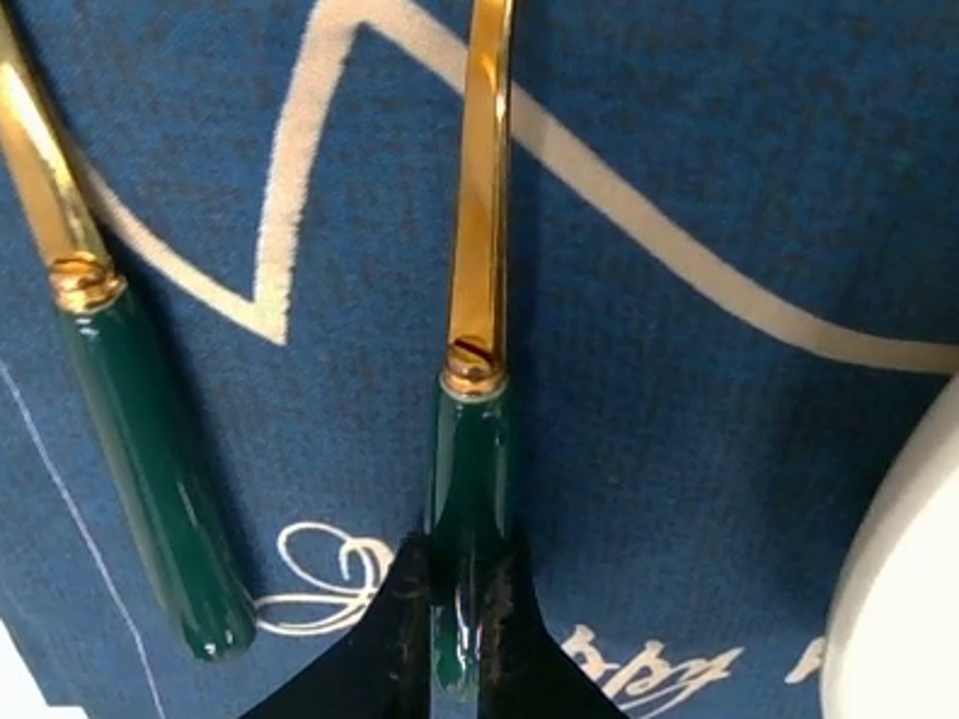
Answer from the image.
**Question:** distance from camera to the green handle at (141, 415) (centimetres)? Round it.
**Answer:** 13 centimetres

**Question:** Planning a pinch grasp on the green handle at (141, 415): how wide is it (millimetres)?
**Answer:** 13 millimetres

